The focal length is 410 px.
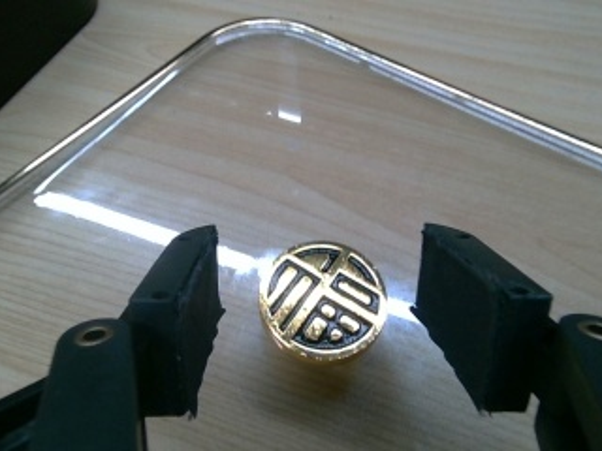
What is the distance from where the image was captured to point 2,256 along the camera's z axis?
141 millimetres

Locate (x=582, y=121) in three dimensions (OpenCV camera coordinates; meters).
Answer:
(0.125, -0.047, 0.186)

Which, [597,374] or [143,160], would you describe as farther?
[143,160]

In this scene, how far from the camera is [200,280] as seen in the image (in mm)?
80

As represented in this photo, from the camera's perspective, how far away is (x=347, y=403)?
0.120m

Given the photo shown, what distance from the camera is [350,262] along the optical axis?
0.118 metres

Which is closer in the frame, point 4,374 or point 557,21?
point 4,374

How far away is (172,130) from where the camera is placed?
176 millimetres

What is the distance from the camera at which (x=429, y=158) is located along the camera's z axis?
0.172 metres

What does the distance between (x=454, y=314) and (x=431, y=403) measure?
51 mm

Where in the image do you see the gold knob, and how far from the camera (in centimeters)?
[322, 301], 11.3 centimeters

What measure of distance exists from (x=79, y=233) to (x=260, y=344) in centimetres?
7.9

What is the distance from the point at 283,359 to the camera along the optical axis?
12.6 cm

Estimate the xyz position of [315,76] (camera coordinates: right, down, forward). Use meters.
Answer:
(0.007, -0.072, 0.198)

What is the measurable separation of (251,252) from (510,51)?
0.172 metres

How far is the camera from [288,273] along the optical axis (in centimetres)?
11.7

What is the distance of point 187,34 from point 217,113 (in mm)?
63

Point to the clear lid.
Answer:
[170, 85]

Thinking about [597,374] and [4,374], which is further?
[4,374]
